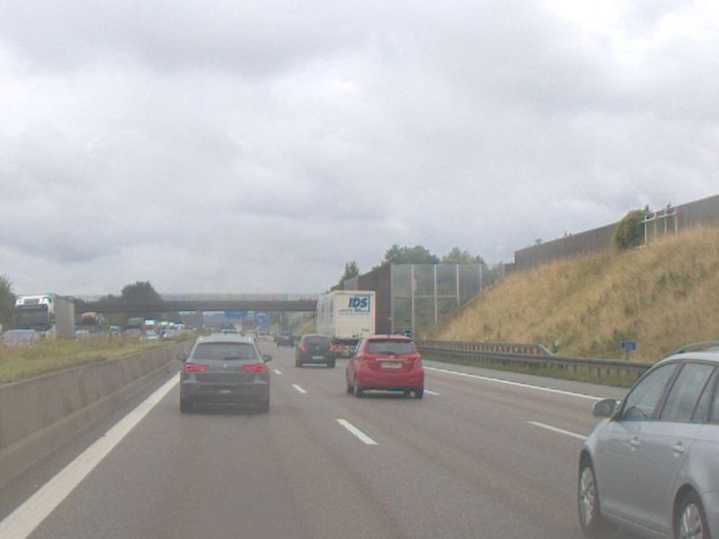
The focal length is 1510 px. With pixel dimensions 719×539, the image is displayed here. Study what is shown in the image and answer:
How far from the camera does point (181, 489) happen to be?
14.6 m

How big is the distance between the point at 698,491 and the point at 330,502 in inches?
208

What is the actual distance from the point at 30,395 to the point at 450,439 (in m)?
7.02

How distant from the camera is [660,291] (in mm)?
68014

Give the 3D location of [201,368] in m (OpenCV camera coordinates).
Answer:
(-2.84, 1.69, 27.04)

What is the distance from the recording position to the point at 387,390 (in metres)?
36.2

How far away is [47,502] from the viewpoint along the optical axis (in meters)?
13.3

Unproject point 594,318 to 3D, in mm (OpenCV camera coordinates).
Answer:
(11623, 2323, 75834)

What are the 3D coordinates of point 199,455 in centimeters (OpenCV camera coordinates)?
(-199, 221, 1866)

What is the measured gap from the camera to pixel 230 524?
12.0 m

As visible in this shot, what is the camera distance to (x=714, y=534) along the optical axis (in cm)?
894

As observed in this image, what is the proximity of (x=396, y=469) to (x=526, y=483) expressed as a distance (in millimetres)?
1827

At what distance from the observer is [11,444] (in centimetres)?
1564

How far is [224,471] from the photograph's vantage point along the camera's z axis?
1661 cm

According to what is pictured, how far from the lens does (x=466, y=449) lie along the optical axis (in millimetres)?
20092

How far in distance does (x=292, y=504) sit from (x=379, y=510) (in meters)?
0.77
